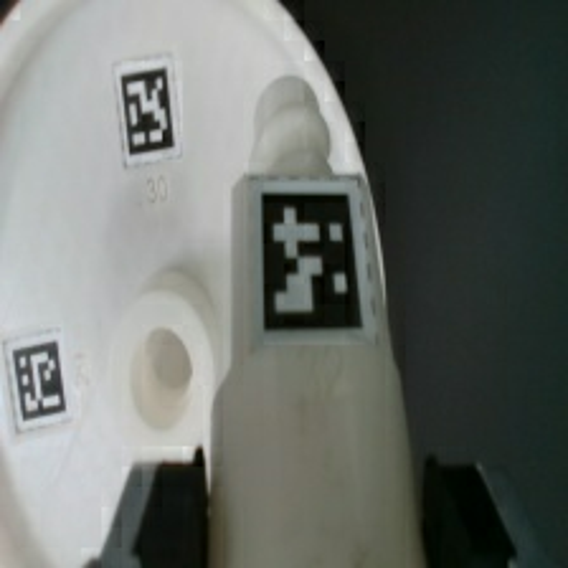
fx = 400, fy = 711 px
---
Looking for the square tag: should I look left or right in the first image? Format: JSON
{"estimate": "left"}

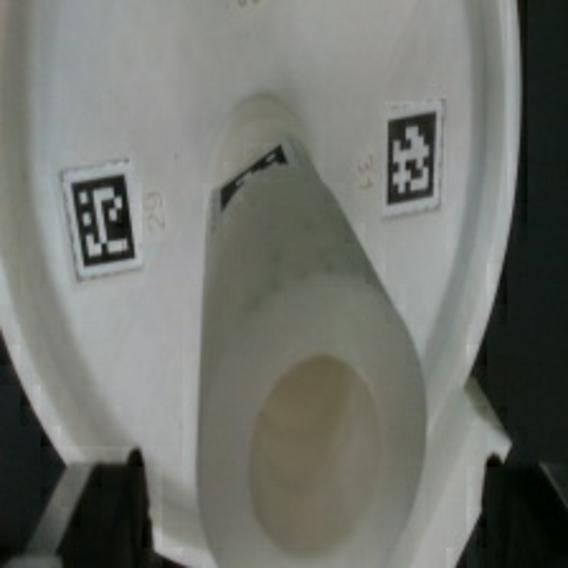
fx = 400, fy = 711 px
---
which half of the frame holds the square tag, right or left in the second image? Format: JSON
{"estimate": "left"}

